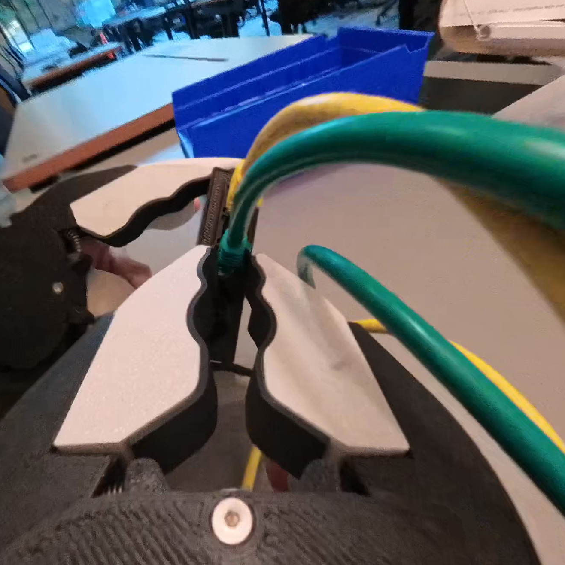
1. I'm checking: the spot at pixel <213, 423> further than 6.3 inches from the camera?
Nope.
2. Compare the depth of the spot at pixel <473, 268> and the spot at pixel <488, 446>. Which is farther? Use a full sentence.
In terms of distance to the camera, between the spot at pixel <473, 268> and the spot at pixel <488, 446> the larger belongs to the spot at pixel <473, 268>.
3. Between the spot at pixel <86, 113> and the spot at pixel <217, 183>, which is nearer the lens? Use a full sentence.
Between the spot at pixel <217, 183> and the spot at pixel <86, 113>, the one closer to the camera is the spot at pixel <217, 183>.
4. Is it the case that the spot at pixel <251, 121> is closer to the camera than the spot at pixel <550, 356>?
Nope.
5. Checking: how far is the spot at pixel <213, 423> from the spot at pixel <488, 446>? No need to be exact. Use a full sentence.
The spot at pixel <488, 446> lies at a distance from the spot at pixel <213, 423> of about 7 inches.
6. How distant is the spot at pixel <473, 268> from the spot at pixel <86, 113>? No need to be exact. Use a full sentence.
The direct distance between the spot at pixel <86, 113> and the spot at pixel <473, 268> works out to 38 inches.
